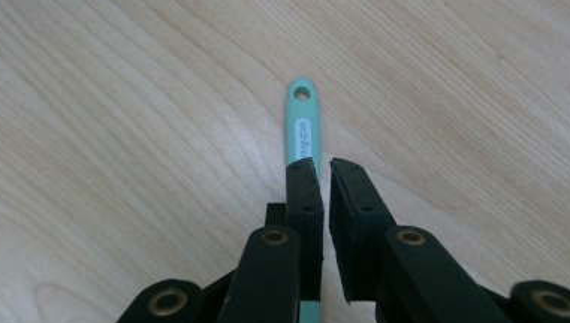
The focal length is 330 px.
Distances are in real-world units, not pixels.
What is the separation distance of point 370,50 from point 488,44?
0.199 ft

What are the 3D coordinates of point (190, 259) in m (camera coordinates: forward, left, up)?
(0.133, 0.038, -0.040)

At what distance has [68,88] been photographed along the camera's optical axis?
150 mm

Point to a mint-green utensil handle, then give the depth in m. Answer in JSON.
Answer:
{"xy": [305, 123], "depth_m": 0.141}

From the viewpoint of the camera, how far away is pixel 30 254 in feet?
0.435

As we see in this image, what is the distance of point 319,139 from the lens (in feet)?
0.469

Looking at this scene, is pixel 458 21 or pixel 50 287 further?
pixel 458 21

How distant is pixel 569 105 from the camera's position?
152mm

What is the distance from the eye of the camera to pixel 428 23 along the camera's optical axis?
0.162m

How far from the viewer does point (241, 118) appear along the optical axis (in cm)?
14.8

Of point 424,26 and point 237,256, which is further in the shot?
point 424,26

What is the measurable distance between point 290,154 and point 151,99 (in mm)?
69

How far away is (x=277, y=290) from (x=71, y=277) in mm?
115

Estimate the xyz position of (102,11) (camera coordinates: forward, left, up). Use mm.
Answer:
(160, 89, 73)

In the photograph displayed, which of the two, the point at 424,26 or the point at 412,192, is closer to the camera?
the point at 412,192

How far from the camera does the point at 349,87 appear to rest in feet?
0.500

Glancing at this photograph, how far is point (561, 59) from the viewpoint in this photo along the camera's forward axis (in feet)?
0.518

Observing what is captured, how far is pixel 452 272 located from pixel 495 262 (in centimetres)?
9.8
